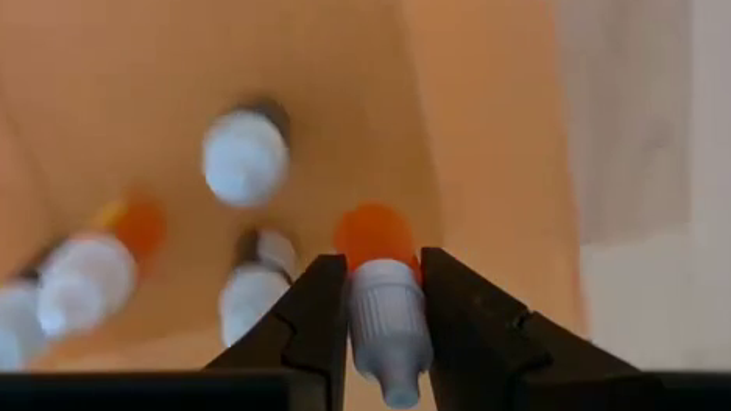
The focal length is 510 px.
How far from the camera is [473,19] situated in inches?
5.20

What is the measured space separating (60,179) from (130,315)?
46mm

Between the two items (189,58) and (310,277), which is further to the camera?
(189,58)

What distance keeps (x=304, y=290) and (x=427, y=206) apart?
0.074m

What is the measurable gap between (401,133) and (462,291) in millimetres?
67

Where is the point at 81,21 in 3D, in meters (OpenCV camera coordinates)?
(-0.072, -0.047, 0.121)

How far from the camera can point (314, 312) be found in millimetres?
74

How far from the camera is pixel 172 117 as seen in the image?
132mm

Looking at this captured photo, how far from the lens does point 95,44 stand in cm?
12.3

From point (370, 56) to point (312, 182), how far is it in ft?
0.125

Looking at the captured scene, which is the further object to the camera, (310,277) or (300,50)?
(300,50)

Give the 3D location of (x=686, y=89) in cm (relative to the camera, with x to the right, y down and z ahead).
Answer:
(9.0, -3.3, 14.6)

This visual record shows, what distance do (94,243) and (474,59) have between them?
0.107 meters

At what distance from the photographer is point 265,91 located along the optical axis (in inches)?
5.21

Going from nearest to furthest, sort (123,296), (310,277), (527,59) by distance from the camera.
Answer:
(310,277)
(123,296)
(527,59)

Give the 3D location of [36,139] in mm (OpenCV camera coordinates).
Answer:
(-89, -18, 129)

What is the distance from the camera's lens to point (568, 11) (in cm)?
13.4

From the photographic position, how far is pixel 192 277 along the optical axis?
149mm

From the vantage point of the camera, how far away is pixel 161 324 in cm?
15.4

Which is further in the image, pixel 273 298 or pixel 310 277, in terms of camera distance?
pixel 273 298

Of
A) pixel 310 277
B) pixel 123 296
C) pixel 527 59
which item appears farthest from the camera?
pixel 527 59

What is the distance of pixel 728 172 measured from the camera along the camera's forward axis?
0.515 feet

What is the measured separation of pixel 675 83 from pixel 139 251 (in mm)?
153
